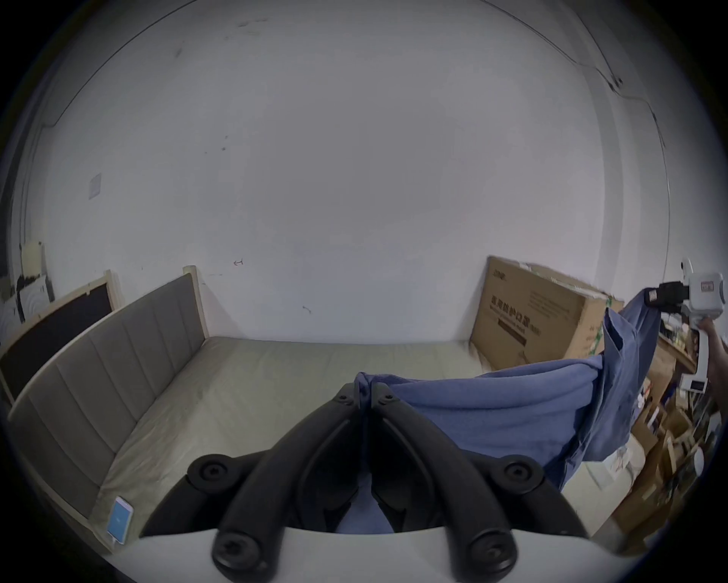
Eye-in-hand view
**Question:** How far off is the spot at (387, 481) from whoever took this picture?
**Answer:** 7.2 centimetres.

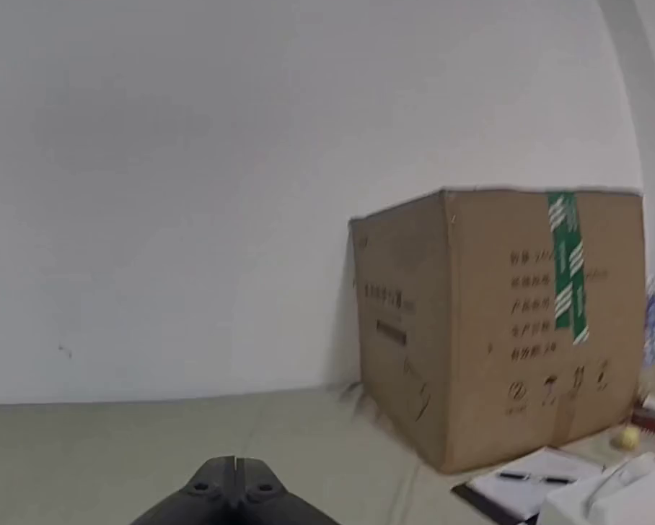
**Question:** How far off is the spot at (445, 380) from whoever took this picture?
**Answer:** 68.7 centimetres.

